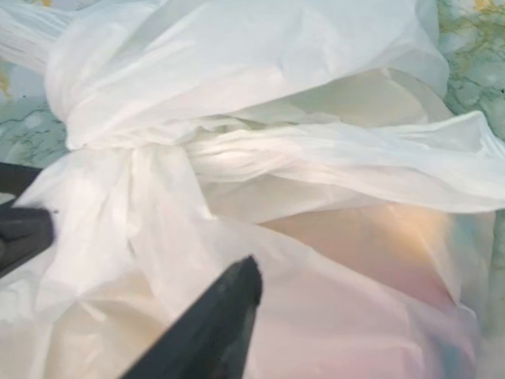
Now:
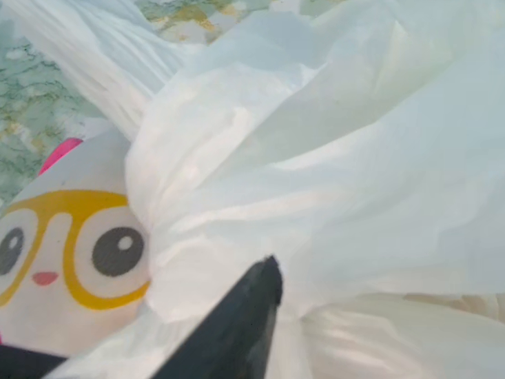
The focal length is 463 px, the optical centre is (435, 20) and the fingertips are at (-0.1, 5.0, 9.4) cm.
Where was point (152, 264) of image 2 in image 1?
[68, 123]
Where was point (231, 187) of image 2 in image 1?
[114, 66]
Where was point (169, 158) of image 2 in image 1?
[71, 69]
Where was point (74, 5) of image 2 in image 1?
out of view
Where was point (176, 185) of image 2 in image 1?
[78, 82]
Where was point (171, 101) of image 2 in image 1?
[68, 37]
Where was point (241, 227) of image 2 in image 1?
[121, 82]
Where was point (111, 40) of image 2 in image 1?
[23, 15]
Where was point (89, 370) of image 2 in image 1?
[38, 191]
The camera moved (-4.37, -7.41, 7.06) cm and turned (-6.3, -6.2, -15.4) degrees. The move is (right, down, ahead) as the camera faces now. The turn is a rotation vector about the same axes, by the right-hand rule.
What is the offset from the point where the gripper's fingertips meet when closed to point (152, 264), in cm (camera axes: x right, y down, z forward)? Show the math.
In image 1: (68, 123)
Lens distortion: small
Without the rotation = (68, 123) rotated by (6.3, 6.2, 15.4) degrees = (139, -20)
Parallax in y = -20 − 264 = -284 px
Pixels from centre = -20 − 20 = -40 px
Depth = (focal length × move down − pixels from centre × move ahead) ÷ parallax = (463 × (-7.41) − (-40) × 7.06) ÷ (-284) = (-3430.83 − (-282.4)) ÷ (-284) = -3148.43 ÷ (-284) = 11.1 cm
Right of the camera ≈ -6.9 cm
Down from the camera ≈ 5.6 cm
From the fingertips = (right, down, depth) − fingertips = (-6.9, 5.6, 11.1) − (-0.1, 5.0, 9.4) = (-6.8, 0.6, 1.7) cm
If I closed now, would that point be between the fingertips? no
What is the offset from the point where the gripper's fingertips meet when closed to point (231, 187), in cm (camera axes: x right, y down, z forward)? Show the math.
In image 1: (114, 66)
Lens distortion: small
Without the rotation = (114, 66) rotated by (6.3, 6.2, 15.4) degrees = (187, -61)
Parallax in y = -61 − 187 = -248 px
Pixels from centre = -61 − 20 = -81 px
Depth = (focal length × move down − pixels from centre × move ahead) ÷ parallax = (463 × (-7.41) − (-81) × 7.06) ÷ (-248) = (-3430.83 − (-571.86)) ÷ (-248) = -2858.97 ÷ (-248) = 11.5 cm
Right of the camera ≈ -5.1 cm
Down from the camera ≈ 3.9 cm
From the fingertips = (right, down, depth) − fingertips = (-5.1, 3.9, 11.5) − (-0.1, 5.0, 9.4) = (-5.0, -1.1, 2.1) cm
If I closed now, would that point be between the fingertips? no
